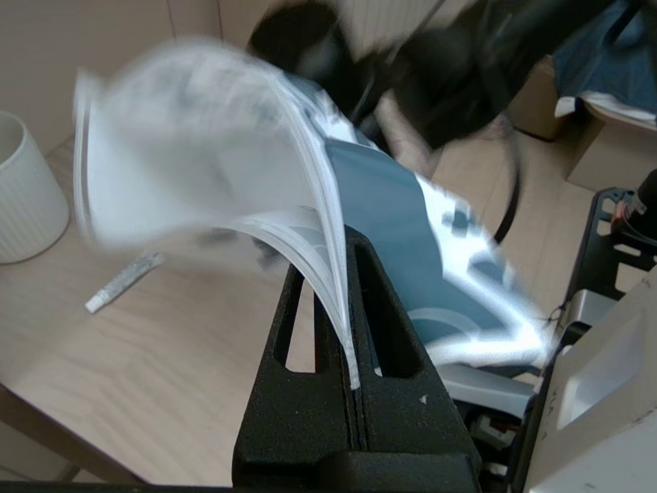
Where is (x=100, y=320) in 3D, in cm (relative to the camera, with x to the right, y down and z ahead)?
(-17.9, 5.8, 33.6)

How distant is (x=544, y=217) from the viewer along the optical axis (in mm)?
1444

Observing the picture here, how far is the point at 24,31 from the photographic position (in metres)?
0.421

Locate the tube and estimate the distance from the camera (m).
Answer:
[124,282], 0.357 m

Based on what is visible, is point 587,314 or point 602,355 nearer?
point 602,355

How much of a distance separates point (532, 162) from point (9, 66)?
5.021 feet

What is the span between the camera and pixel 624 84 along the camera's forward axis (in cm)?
122.5

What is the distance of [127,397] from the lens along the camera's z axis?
0.303 meters

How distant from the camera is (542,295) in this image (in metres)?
1.267

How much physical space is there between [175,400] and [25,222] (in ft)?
0.635

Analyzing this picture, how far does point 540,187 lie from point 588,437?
1.293 meters

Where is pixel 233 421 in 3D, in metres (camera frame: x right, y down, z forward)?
(-0.067, 0.121, 0.303)

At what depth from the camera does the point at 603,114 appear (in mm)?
1289

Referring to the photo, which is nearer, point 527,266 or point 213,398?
point 213,398

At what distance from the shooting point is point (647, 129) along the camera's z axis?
1.321 m

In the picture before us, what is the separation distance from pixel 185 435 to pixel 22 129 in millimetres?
268

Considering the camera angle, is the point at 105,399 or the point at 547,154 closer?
the point at 105,399

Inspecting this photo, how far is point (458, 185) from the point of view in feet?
4.742
